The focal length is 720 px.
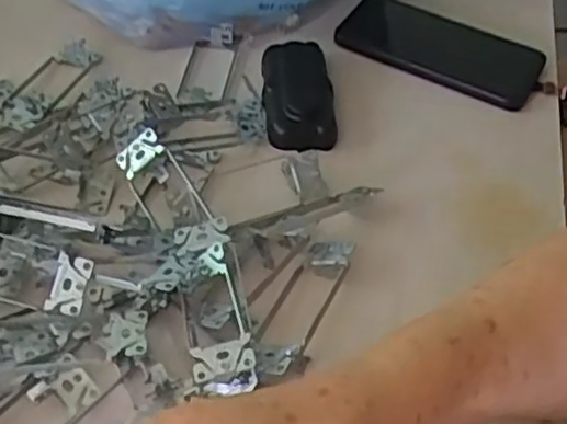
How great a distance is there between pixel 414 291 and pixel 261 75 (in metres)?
0.226

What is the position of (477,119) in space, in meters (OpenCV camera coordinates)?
(0.148, -0.070, 0.547)

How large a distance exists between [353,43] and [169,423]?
1.365 ft

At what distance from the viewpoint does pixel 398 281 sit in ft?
1.510

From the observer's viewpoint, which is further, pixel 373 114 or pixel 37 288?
pixel 373 114

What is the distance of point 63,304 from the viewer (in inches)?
16.27

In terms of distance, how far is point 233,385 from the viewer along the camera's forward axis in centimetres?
38.4

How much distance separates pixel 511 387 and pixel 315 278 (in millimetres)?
151

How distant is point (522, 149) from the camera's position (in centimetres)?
53.4

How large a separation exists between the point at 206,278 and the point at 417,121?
0.720 ft

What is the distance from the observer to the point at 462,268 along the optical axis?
1.543ft

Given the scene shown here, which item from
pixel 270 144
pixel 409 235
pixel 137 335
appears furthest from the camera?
pixel 270 144

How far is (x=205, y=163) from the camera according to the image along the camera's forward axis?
51.1cm

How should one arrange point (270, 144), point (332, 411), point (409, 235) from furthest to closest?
point (270, 144), point (409, 235), point (332, 411)

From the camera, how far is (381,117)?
54.6 centimetres

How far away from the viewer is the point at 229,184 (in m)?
0.489

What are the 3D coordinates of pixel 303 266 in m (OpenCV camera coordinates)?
(0.013, 0.035, 0.457)

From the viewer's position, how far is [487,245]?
48.2 cm

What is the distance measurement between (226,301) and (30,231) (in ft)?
0.446

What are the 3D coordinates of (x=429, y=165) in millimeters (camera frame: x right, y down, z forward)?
(103, -33, 508)

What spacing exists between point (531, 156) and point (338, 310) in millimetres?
204

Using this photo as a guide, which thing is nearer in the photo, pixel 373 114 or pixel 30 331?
pixel 30 331

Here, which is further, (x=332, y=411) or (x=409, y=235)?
(x=409, y=235)
